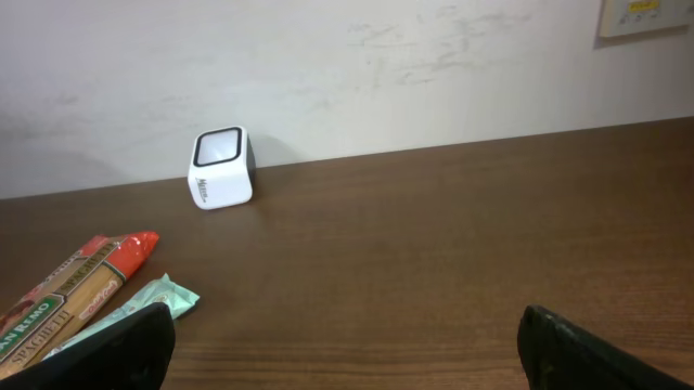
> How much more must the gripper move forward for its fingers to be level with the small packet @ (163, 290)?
Around 190 millimetres forward.
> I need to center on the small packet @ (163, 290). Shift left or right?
Confirmed: left.
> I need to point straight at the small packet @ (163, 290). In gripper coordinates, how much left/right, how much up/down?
You'd move 172 millimetres left and 150 millimetres down.
